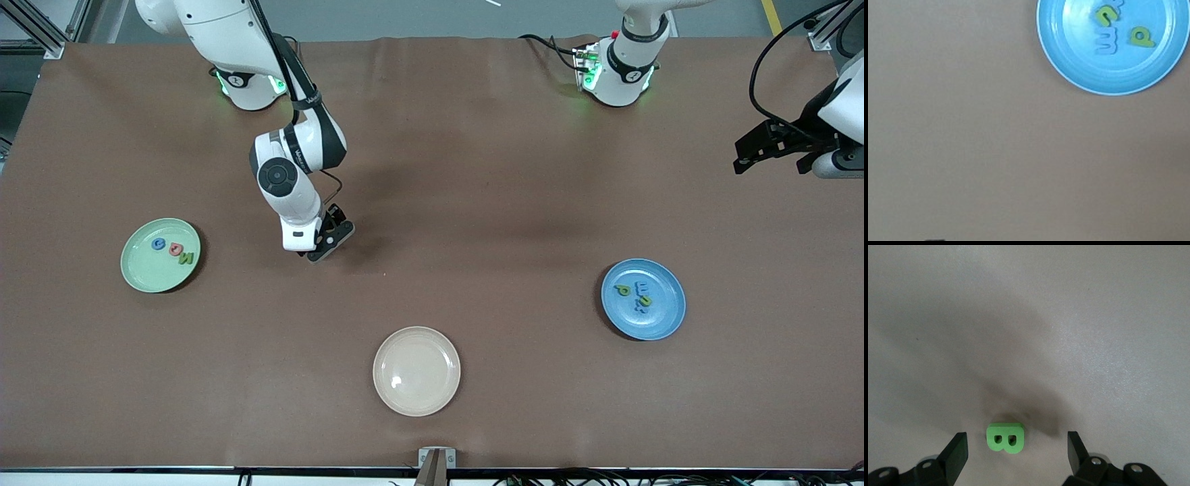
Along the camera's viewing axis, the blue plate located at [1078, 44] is 58.7 cm out.
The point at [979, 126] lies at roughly 64.0 cm from the camera.
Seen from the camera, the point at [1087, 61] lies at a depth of 58.8 cm.
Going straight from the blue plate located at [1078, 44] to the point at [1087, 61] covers 2.4 cm.
